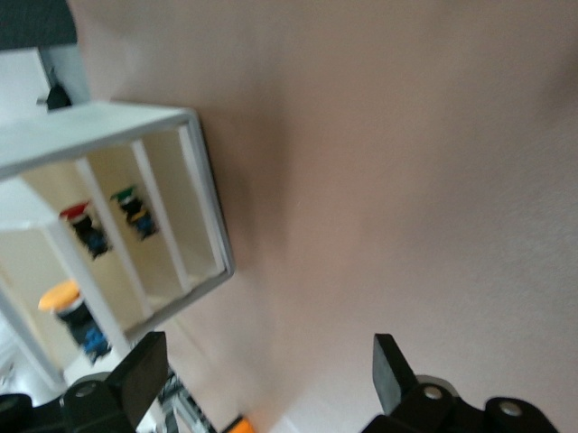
Tell me the distance between the spot at pixel (272, 150) and the spot at pixel (329, 248). Give it in millimeters. Return JSON. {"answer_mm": 127}
Tell me the distance between the spot at pixel (421, 189) and the spot at pixel (396, 58). Give it in millimeters. Return JSON. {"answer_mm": 100}
Tell me the distance between the spot at pixel (116, 96) and the spot at pixel (107, 23). Give it in millimeters. Return JSON. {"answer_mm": 135}
I need to know which of the spot at pixel (421, 189) and the spot at pixel (272, 150) is farther from the camera. Return JSON. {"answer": "spot at pixel (272, 150)"}
Judging by depth only, is the spot at pixel (312, 29) nearer to the viewer than the spot at pixel (396, 58)? Return JSON. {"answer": false}
From this vantage point, how far off is the spot at pixel (107, 23) (millimeters)? Return JSON. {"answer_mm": 555}
